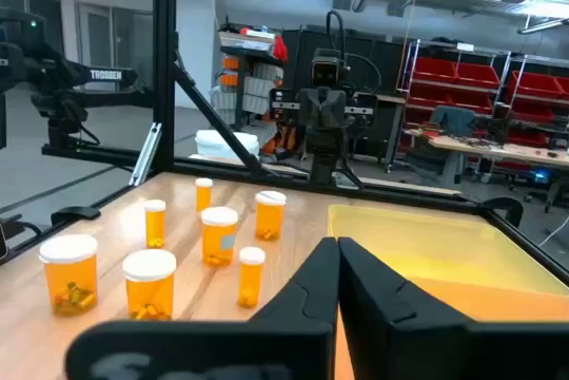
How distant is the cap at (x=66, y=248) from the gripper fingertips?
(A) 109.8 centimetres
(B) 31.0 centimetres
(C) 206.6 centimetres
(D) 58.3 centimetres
B

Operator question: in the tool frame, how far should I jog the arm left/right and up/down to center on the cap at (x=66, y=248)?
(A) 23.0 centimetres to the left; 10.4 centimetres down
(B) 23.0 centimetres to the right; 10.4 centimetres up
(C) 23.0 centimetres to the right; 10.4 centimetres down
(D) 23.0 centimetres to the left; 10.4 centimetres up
A

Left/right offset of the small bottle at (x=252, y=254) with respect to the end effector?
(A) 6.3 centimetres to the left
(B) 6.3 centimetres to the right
A

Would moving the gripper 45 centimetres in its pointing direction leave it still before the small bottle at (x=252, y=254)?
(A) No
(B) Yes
A

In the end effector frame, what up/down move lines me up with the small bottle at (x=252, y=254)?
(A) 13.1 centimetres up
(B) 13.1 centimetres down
B

